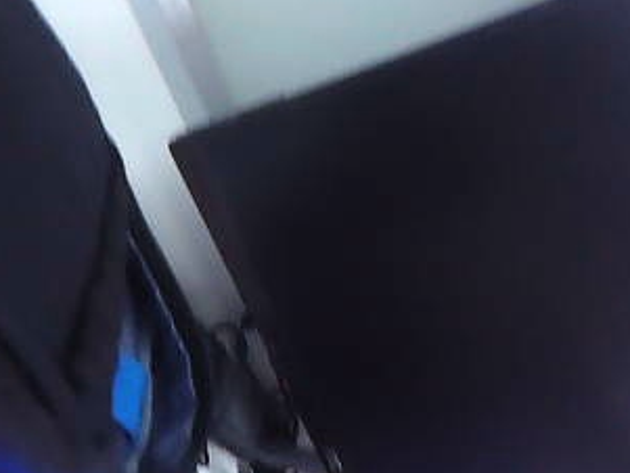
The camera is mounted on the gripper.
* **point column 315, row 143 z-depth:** 55.2cm
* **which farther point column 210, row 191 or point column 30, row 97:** point column 210, row 191
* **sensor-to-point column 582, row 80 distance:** 53.8cm
